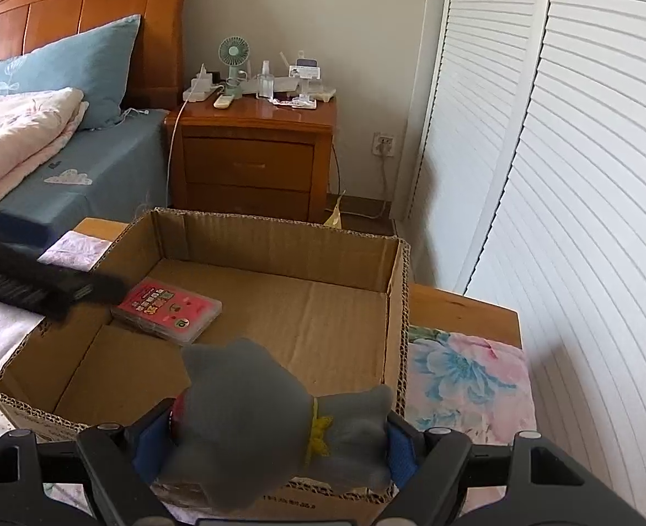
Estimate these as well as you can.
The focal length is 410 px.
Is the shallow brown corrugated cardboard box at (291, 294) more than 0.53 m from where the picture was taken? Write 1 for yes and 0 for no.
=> 0
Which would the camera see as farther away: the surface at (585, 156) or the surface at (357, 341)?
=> The surface at (585, 156) is the more distant one.
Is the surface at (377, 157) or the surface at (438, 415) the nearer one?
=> That's the surface at (438, 415).
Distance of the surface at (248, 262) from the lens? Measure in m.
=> It's about 0.405 m away.
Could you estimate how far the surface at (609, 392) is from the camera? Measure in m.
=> 0.340 m from the camera.
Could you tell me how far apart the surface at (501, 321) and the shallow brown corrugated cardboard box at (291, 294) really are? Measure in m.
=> About 0.228 m.
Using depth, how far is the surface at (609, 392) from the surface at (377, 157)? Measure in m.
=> Just about 1.311 m.
